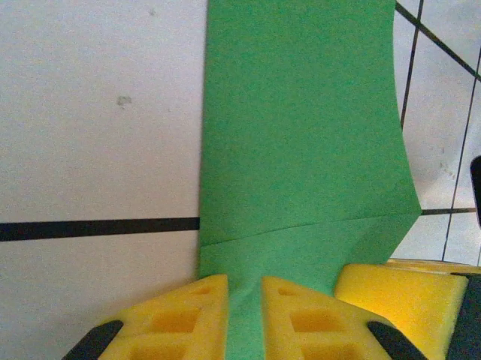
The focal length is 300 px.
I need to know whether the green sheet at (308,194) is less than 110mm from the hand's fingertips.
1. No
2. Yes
2
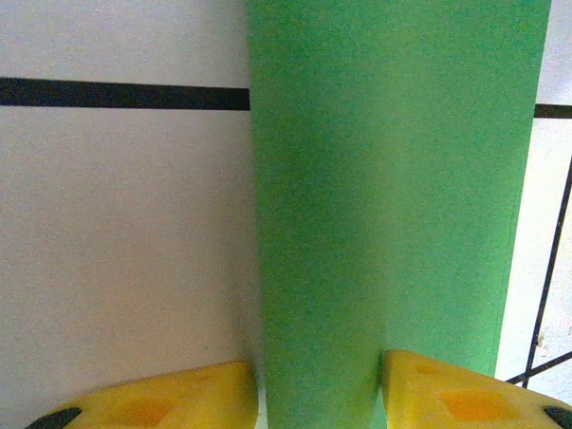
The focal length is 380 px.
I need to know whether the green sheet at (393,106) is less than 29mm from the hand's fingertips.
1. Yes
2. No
2
